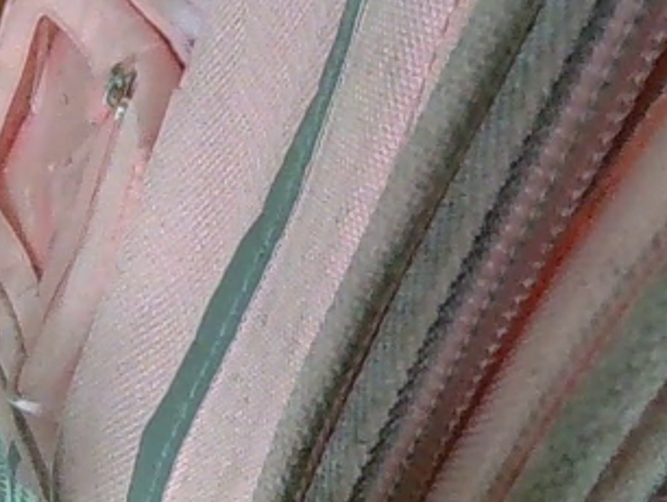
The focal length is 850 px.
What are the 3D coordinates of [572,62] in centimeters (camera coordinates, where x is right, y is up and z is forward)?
(1.8, 1.4, 6.5)

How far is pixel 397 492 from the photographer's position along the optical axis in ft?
0.24

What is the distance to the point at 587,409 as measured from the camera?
58 mm

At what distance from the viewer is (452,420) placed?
0.07m

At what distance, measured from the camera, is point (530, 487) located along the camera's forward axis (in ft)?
0.20

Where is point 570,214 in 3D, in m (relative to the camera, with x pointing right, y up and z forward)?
(0.019, 0.003, 0.068)

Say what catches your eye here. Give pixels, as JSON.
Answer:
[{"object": "backpack", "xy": [365, 271]}]

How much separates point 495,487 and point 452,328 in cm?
1.4

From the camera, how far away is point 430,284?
0.07m

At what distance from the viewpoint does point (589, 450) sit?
0.190 ft

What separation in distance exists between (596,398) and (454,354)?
0.02 m

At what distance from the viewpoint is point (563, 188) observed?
67mm

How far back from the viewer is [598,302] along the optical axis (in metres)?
0.06
